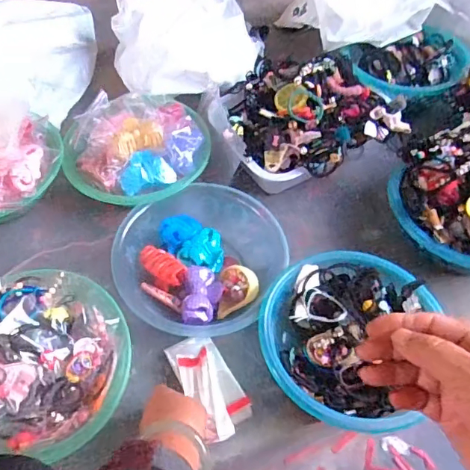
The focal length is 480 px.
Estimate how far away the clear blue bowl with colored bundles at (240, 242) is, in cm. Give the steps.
Edge pixels: (110, 259), (289, 259)
True size ≈ 26.3 cm
Size in the image = 289 - 110 = 179 px
Depth = focal length · true size / size in the image = 480 · 26.3 / 179 = 70.5 cm
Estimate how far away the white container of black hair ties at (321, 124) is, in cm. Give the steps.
Edge pixels: (251, 174), (403, 96)
True size ≈ 28.5 cm
Size in the image = √((403 - 251)² + (174 - 96)²) = 171 px
Depth = focal length · true size / size in the image = 480 · 28.5 / 171 = 80.0 cm
